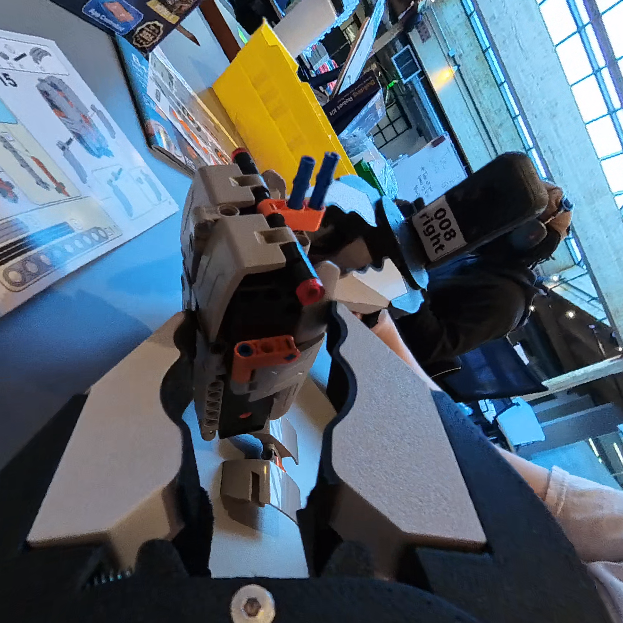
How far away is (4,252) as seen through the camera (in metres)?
0.131

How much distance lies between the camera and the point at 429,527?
63 millimetres

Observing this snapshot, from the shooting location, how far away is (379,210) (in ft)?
0.905

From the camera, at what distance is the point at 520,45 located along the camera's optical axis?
529.0cm

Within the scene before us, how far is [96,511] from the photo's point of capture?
0.194 ft

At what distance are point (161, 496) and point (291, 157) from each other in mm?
545

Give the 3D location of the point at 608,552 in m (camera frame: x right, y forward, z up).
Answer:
(0.272, 0.373, -0.226)

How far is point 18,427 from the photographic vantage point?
11.3 cm

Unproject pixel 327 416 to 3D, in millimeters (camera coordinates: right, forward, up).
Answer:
(13, 357, -101)

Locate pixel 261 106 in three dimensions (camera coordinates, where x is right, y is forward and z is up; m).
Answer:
(-0.073, 0.539, 0.275)

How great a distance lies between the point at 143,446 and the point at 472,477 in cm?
6.5

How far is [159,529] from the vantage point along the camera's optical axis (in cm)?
6.4

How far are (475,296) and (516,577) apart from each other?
123.2 centimetres

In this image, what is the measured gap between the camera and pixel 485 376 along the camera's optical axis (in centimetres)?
140.3

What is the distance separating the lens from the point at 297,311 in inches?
4.87
